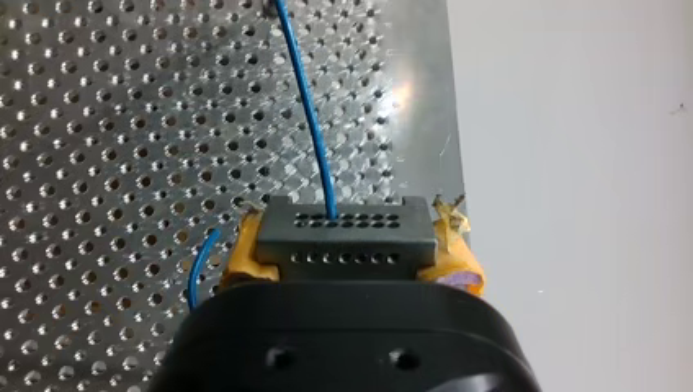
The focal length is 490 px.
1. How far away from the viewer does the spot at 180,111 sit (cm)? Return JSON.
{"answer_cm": 35.7}
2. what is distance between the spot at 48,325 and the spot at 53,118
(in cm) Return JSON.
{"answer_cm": 14.3}
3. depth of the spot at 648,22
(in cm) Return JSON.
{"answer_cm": 44.7}
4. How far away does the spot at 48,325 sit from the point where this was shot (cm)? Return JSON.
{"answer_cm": 33.6}
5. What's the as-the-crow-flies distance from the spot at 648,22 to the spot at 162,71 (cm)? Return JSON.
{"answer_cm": 42.2}
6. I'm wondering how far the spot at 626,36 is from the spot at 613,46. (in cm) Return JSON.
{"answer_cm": 1.7}
